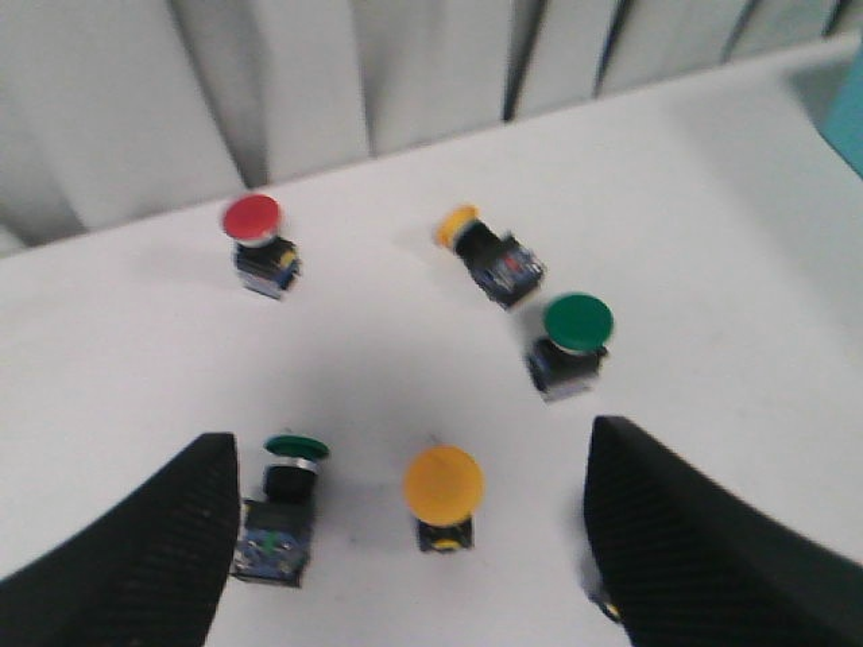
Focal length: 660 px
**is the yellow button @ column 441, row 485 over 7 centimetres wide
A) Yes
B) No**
B)

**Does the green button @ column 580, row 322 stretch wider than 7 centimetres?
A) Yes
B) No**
B)

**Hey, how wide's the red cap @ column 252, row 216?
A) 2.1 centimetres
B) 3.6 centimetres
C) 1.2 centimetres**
B)

